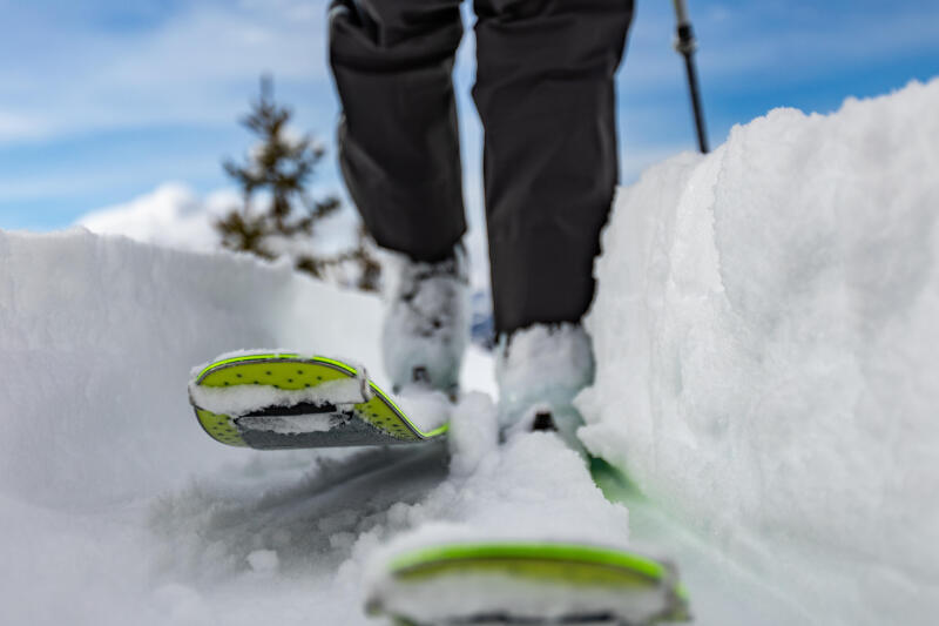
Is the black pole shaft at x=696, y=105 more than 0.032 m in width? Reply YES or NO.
NO
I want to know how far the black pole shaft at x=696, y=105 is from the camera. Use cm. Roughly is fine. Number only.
133
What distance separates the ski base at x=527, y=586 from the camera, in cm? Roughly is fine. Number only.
32
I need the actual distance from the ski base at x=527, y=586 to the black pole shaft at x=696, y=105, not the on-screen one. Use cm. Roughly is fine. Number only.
115
